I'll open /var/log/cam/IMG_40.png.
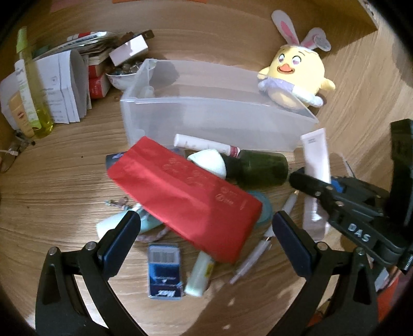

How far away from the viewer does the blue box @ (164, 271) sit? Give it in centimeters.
10.6 centimetres

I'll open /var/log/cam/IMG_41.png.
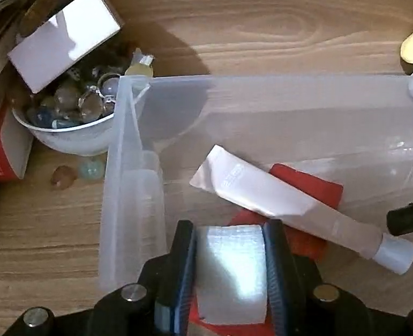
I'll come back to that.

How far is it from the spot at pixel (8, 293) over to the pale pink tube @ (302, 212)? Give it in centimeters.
18.8 centimetres

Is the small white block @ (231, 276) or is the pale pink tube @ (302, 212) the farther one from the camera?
the pale pink tube

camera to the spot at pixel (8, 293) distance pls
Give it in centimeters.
16.7 centimetres

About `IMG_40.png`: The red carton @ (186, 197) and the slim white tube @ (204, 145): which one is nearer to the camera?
the red carton

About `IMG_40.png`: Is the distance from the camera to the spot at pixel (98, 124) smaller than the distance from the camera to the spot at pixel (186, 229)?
no

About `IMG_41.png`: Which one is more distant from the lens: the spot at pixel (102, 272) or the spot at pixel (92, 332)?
the spot at pixel (102, 272)

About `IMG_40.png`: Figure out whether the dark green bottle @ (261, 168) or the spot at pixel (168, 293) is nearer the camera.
the spot at pixel (168, 293)

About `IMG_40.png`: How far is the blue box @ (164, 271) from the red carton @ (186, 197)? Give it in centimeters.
6.7 centimetres

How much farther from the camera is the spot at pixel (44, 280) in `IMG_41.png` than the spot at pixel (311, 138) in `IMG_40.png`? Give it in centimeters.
5.1 centimetres

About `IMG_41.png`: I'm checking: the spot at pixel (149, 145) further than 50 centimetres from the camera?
no

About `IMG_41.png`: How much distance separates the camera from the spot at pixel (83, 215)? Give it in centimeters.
21.0 centimetres

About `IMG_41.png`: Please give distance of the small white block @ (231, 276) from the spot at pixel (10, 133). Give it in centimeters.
18.2 centimetres

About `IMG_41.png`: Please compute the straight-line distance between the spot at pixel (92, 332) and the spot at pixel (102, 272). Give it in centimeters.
3.7 centimetres

